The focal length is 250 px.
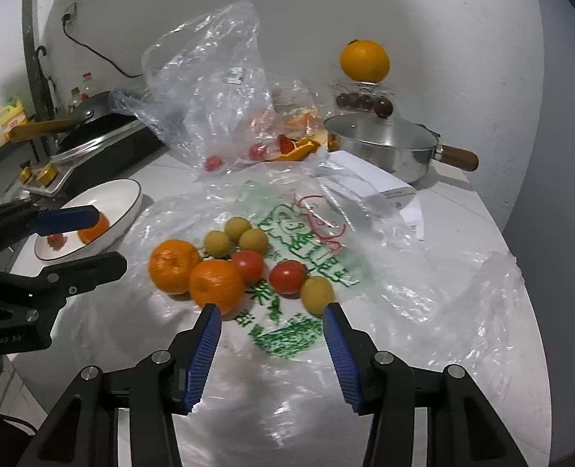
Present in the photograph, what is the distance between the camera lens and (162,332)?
166 mm

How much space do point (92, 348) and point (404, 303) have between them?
9.63 inches

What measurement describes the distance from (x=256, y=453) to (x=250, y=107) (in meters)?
0.392

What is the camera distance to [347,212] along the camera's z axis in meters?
0.212

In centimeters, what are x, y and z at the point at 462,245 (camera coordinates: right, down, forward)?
(18.8, 1.1, 22.7)

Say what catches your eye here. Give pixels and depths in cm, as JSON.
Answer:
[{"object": "small tomato", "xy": [55, 240], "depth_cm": 23.3}, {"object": "white plate", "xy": [118, 190], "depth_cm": 31.5}]

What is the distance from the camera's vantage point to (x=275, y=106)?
1.323ft

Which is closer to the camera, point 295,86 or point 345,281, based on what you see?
point 345,281

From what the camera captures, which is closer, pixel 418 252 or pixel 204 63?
pixel 418 252

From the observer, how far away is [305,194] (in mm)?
240

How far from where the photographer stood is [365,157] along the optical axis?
0.989 ft

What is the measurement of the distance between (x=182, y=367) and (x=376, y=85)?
50.8cm

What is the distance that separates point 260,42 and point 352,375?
660mm

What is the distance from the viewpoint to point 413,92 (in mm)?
474

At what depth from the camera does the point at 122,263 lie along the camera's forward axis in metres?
0.126

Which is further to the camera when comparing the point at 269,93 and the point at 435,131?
the point at 435,131

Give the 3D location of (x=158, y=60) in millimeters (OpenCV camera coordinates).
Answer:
(-183, -257, 274)

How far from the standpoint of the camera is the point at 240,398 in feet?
0.422
